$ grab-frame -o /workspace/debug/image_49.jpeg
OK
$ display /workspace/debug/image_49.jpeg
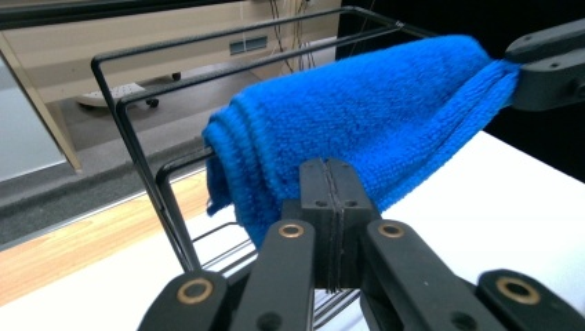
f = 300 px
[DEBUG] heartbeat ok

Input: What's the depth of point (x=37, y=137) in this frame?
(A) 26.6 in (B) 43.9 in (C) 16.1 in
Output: (B) 43.9 in
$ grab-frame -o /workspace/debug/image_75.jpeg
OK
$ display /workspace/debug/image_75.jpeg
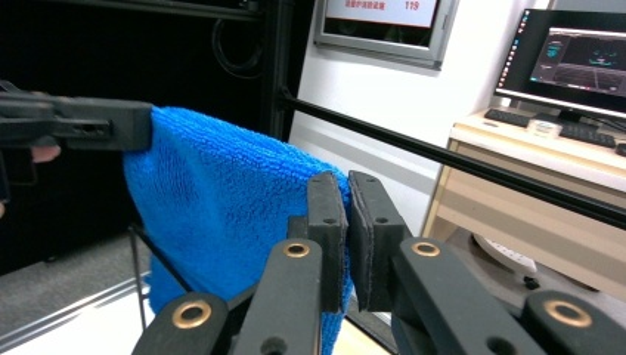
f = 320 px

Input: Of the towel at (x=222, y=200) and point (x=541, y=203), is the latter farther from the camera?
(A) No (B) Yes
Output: (B) Yes
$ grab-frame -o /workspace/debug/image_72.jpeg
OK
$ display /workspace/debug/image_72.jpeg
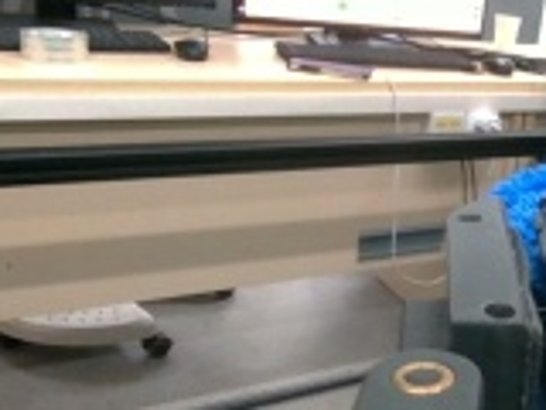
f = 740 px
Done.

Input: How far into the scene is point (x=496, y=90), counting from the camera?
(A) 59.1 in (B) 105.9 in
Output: (A) 59.1 in
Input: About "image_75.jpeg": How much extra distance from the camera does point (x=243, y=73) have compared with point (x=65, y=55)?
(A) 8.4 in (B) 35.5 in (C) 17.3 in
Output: (C) 17.3 in
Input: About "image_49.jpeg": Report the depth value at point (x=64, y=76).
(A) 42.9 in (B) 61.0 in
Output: (A) 42.9 in
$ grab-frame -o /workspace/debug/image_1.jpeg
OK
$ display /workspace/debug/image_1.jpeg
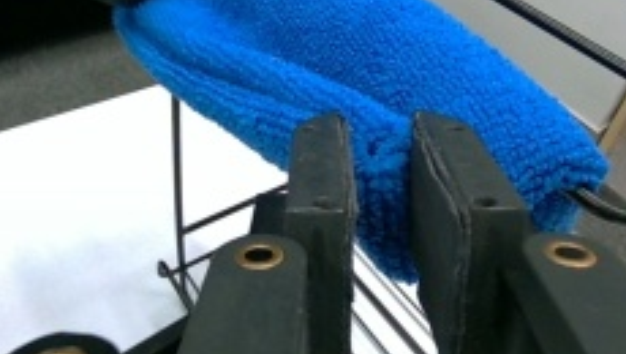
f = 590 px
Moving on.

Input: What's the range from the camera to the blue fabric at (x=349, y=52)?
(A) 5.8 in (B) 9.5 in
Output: (A) 5.8 in
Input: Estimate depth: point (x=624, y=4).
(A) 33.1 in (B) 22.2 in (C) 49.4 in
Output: (C) 49.4 in
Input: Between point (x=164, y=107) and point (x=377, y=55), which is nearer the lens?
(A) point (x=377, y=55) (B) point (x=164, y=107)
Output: (A) point (x=377, y=55)
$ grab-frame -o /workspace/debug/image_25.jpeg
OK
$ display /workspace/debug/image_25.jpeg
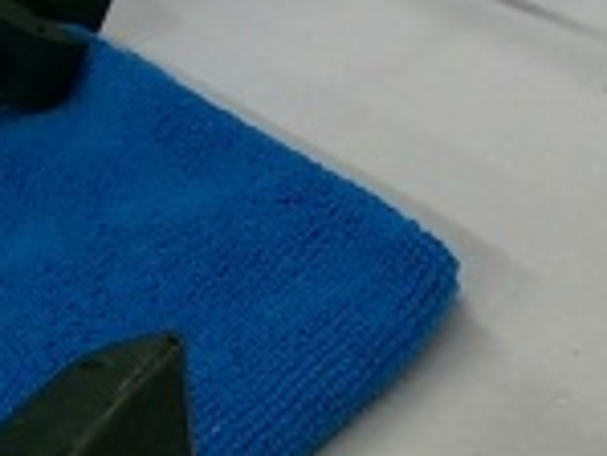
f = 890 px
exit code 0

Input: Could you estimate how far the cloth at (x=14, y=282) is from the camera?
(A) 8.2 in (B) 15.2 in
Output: (A) 8.2 in
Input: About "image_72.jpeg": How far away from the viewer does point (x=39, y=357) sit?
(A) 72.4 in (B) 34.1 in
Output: (A) 72.4 in
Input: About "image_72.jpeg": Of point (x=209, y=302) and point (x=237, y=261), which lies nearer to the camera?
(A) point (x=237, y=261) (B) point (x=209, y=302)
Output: (A) point (x=237, y=261)
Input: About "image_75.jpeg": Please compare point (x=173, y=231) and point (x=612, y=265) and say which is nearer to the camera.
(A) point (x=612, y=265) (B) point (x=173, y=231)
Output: (B) point (x=173, y=231)
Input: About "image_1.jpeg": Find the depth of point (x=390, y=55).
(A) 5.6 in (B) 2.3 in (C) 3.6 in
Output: (A) 5.6 in
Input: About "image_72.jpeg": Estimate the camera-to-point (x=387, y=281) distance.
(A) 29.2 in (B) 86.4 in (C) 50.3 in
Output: (B) 86.4 in
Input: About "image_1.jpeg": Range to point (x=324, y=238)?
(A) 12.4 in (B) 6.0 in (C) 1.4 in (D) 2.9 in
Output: (D) 2.9 in
